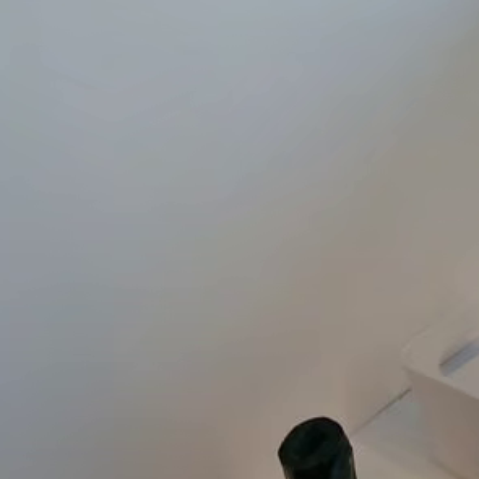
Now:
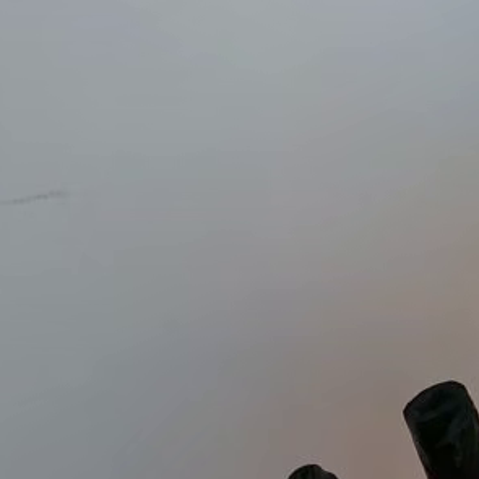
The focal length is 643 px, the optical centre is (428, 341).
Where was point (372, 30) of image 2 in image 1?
[221, 6]
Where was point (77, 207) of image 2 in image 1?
out of view
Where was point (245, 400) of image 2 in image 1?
[69, 430]
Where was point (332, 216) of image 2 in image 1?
[170, 219]
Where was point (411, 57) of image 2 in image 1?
[262, 42]
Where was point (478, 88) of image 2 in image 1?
[328, 80]
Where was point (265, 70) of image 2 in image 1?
[93, 45]
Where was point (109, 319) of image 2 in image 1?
out of view
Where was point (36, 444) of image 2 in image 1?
out of view
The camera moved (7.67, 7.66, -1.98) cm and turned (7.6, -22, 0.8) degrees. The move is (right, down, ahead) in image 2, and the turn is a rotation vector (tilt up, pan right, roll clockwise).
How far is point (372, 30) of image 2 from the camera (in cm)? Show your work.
Same point in image 1: (221, 6)
Lens distortion: small
Corrected for the turn = (221, 6) rotated by (-7.6, 22, -0.8) degrees = (476, 122)
Shift in x = 476 - 372 = 104 px
Pixels from centre = 476 - 428 = 48 px
Depth = (focal length * move right - pixels from centre * move ahead) / shift = (643 * 7.67 - 48 * (-1.98)) / 104 = (4931.81 - (-95.04)) / 104 = 5026.85 / 104 = 48.3 cm
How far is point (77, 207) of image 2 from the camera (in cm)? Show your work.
Same point in image 1: out of view, so can't triangulate
Estimated depth ≈ 41.5 cm
